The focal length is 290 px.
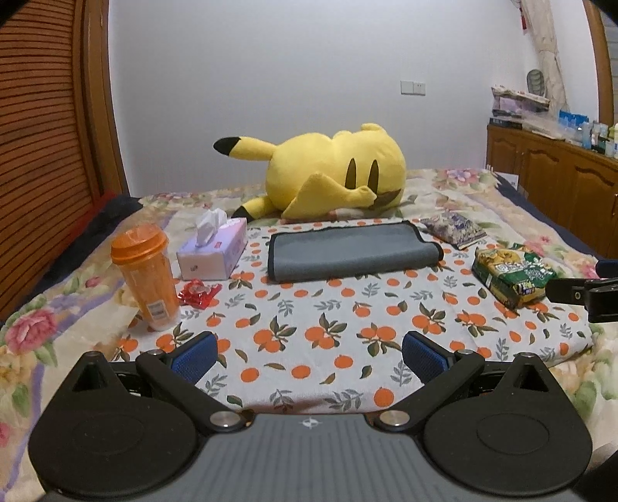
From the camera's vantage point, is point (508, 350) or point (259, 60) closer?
point (508, 350)

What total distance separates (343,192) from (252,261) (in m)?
0.280

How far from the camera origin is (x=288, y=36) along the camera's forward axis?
1294 mm

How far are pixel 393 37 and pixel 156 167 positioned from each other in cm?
175.0

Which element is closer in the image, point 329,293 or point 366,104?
point 329,293

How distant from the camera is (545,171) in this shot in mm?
1124

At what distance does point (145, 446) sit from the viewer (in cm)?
4.4

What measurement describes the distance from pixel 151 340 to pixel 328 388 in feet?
0.817

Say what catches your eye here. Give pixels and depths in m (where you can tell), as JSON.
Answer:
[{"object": "tissue box", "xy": [214, 253], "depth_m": 0.449}, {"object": "wooden cabinet", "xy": [556, 185]}, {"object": "orange cup", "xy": [145, 276], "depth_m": 0.316}, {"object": "yellow plush toy", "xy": [328, 176]}, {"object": "red wrapper", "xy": [199, 292], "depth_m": 0.418}, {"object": "orange-print cloth", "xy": [328, 328], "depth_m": 0.357}]

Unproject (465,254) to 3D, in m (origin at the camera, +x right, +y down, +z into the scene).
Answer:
(0.295, -0.025, 0.497)

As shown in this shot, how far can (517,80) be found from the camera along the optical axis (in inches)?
53.32

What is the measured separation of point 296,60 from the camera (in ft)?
4.533

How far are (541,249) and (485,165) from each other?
1.545 metres

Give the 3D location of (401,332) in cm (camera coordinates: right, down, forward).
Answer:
(11.1, 8.0, 33.9)

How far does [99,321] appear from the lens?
39.4 centimetres

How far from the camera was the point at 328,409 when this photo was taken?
0.254 m

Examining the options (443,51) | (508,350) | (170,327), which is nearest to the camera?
(508,350)

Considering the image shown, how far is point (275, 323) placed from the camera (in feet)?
1.215
